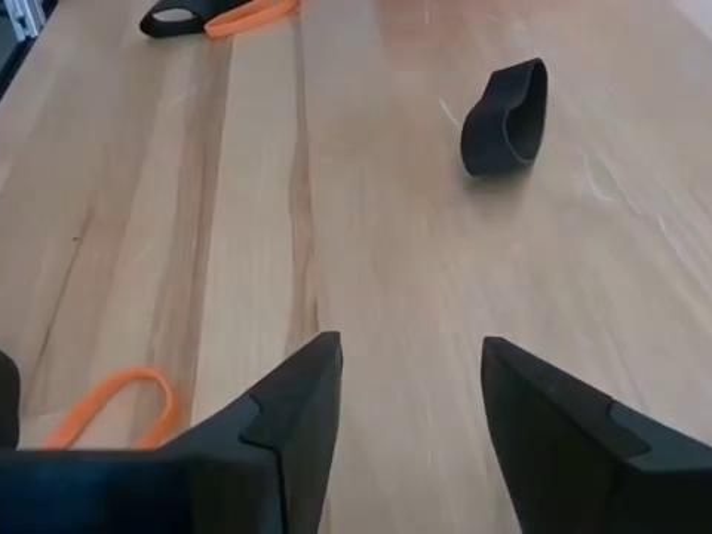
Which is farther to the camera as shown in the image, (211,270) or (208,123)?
(208,123)

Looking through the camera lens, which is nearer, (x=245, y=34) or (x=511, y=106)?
(x=511, y=106)

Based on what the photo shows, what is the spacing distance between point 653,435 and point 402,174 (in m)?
0.160

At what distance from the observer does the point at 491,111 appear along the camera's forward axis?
0.182 metres

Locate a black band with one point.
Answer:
(502, 117)

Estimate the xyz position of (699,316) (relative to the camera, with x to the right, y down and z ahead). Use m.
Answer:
(0.104, 0.015, 0.141)

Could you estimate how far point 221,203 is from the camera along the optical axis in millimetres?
227

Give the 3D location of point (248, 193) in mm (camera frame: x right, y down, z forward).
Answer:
(-50, -34, 226)

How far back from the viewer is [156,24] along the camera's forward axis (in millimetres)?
340

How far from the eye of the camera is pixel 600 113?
0.199 metres

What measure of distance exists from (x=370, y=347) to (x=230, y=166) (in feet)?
0.422

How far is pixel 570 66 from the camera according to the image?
22.1 centimetres

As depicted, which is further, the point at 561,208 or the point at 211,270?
the point at 211,270

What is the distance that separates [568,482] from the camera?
68 mm

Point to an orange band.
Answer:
(116, 404)

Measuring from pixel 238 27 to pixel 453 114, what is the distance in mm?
184

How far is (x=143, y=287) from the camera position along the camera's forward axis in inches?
8.20

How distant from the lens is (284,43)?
299 millimetres

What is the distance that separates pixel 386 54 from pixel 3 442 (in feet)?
0.813
